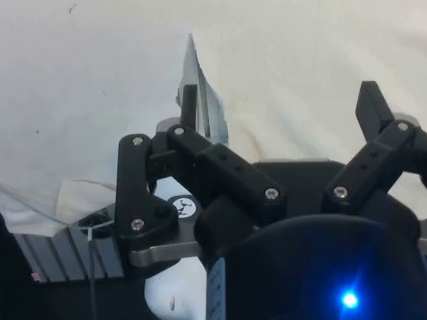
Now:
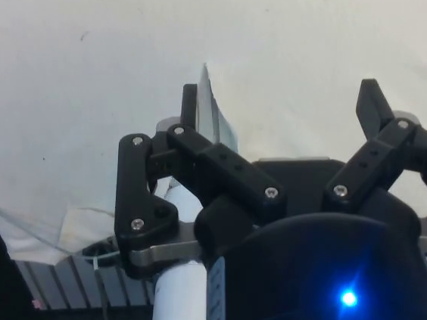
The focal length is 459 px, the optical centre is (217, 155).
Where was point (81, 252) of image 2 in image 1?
[77, 223]
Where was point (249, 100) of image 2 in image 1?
[235, 70]
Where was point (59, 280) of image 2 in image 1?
[57, 252]
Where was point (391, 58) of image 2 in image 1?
[371, 25]
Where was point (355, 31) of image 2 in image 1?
out of view
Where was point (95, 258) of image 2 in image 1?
[89, 228]
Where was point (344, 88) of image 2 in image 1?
[326, 56]
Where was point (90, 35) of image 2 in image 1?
[78, 7]
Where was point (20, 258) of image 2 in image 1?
[18, 231]
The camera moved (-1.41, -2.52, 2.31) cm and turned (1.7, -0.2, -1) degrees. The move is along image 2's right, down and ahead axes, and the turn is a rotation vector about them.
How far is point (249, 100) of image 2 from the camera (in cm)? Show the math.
Match in image 1: (235, 70)
Lens distortion: small
With the camera's turn undone = (235, 70) rotated by (-1.7, 0.2, 1) degrees = (238, 84)
Shift in y = 84 − 100 = -16 px
Pixels from centre = 84 − 155 = -71 px
Depth = (focal length × move down − pixels from centre × move ahead) ÷ shift = (459 × (-2.52) − (-71) × 2.31) ÷ (-16) = (-1156.68 − (-164.01)) ÷ (-16) = -992.67 ÷ (-16) = 62.0 cm
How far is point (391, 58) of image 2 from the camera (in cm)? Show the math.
Match in image 1: (371, 25)
Lens distortion: small
With the camera's turn undone = (371, 25) rotated by (-1.7, 0.2, 1) degrees = (374, 42)
Shift in x = 374 − 391 = -17 px
Pixels from centre = 374 − 217 = 157 px
Depth = (focal length × move right − pixels from centre × move ahead) ÷ shift = (459 × (-1.41) − 157 × 2.31) ÷ (-17) = (-647.19 − 362.67) ÷ (-17) = -1009.86 ÷ (-17) = 59.4 cm
